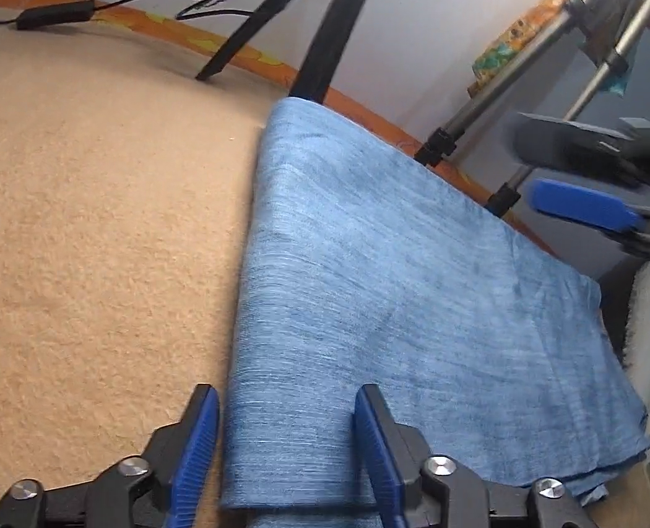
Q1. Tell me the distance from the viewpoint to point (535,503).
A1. 6.1 cm

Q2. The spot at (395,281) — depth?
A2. 19.5 cm

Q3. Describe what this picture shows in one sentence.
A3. A folded piece of blue fabric lies on a tan, fuzzy surface, with black and blue gripper fingers in front of it and metal and black legs of some stands behind it.

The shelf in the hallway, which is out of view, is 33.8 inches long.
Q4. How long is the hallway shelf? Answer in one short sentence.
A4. The hallway shelf is 33.8 inches long.

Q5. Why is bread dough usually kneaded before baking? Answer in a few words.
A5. To develop the gluten.

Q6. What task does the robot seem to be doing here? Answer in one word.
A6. Folding

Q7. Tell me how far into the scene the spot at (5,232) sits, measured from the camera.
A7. 11.3 cm

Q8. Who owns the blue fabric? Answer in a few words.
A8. Can't tell from the photo.

